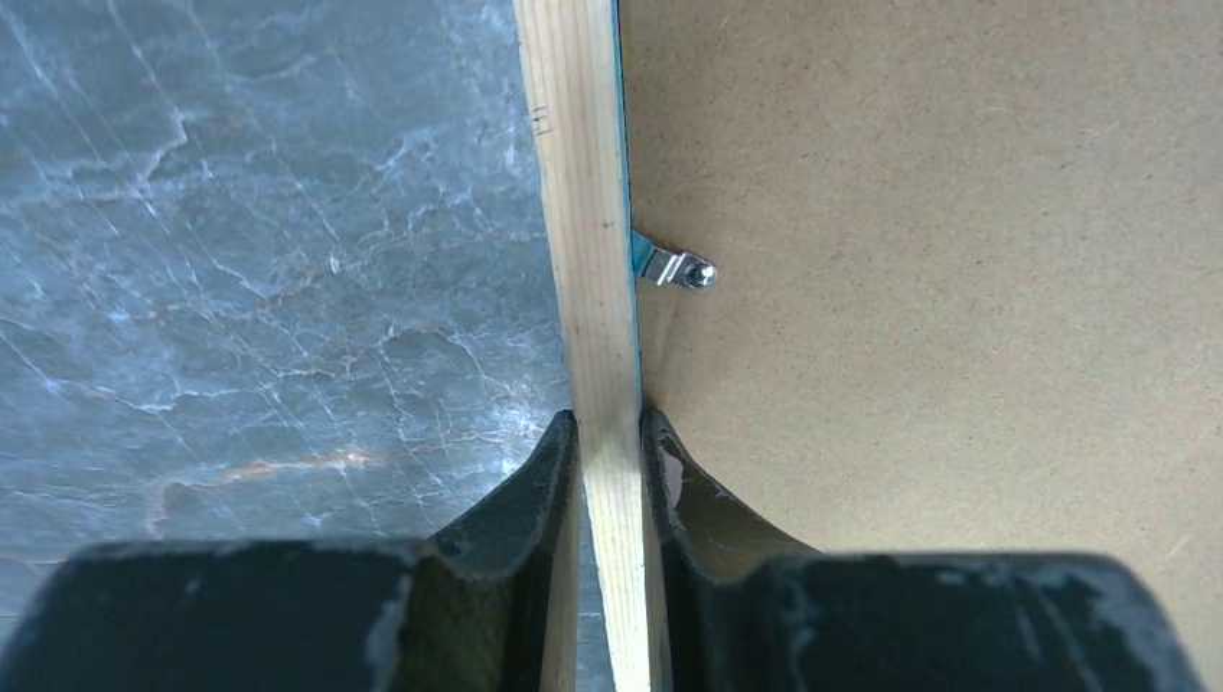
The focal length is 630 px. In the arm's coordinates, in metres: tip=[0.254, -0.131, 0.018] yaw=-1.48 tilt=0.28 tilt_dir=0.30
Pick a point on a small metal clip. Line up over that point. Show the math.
Small metal clip: at (659, 265)
Going straight down, the gripper lands at: (614, 417)
Gap right in the image ≈ 0.010 m
Gap up in the image ≈ 0.039 m
Image right, in the arm's axes = (cos(yaw), sin(yaw)) = (cos(-1.48), sin(-1.48)) = (0.091, -0.996)
Image up, in the arm's axes = (-sin(yaw), cos(yaw)) = (0.996, 0.091)
Move = gap right * image right + gap up * image up = 0.010 * (0.091, -0.996) + 0.039 * (0.996, 0.091) = (0.040, -0.006) m
Goal = tip + move = (0.254, -0.131) + (0.040, -0.006) = (0.294, -0.137) m
Distance to move = sqrt(0.040^2 + (-0.006)^2) = 0.040 m
Already lined up (within 0.02 m)? 0.040 >= 0.02, so no
